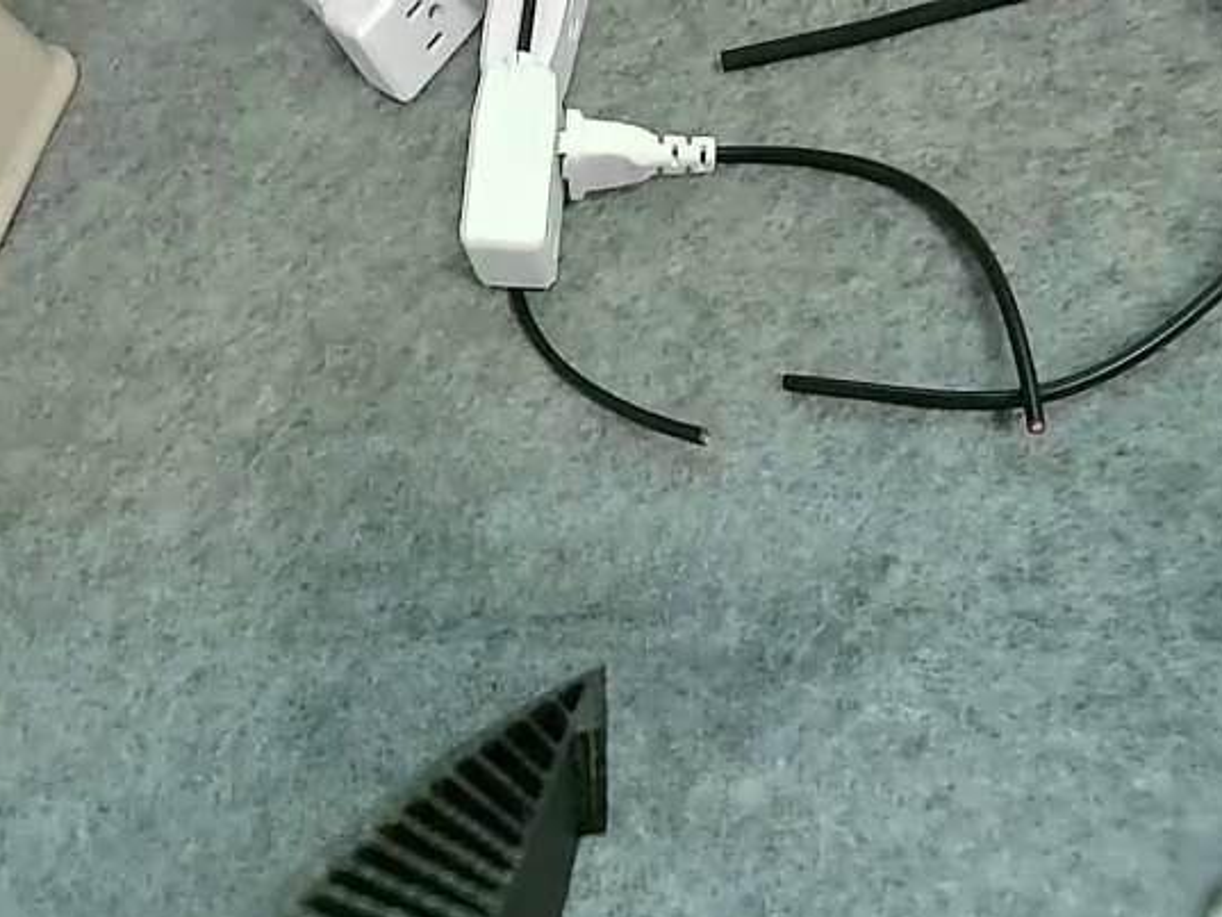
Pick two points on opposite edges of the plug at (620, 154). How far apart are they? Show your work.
Real size ≈ 3.9 cm
Opposite edges: (563, 154), (715, 154)
Apparent size = 715 - 563 = 152 px
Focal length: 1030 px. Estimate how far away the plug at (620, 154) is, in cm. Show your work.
Distance = focal length * real size / apparent size = 1030 * 3.9 / 152 = 26.4 cm
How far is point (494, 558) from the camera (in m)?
0.249
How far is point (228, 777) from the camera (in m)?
0.252
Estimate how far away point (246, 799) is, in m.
0.248
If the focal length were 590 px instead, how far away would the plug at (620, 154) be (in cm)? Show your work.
Distance = focal length * real size / apparent size = 590 * 3.9 / 152 = 15.1 cm
